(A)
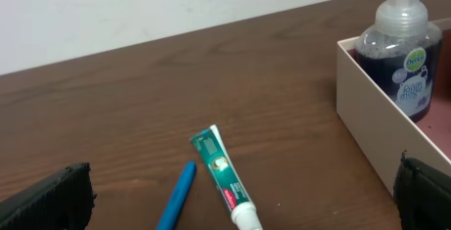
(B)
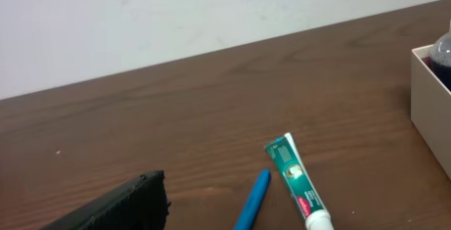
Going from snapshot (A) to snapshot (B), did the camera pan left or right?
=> left
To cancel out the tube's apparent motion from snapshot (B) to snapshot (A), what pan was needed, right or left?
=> left
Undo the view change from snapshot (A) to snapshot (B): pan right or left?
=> right
